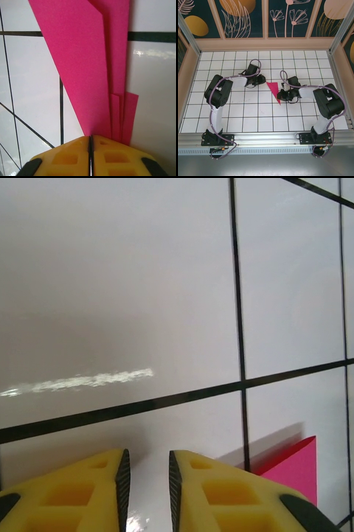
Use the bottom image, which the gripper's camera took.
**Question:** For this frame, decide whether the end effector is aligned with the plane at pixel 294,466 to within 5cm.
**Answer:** No

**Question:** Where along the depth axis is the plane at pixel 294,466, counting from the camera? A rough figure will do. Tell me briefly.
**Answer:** About 14cm from the camera.

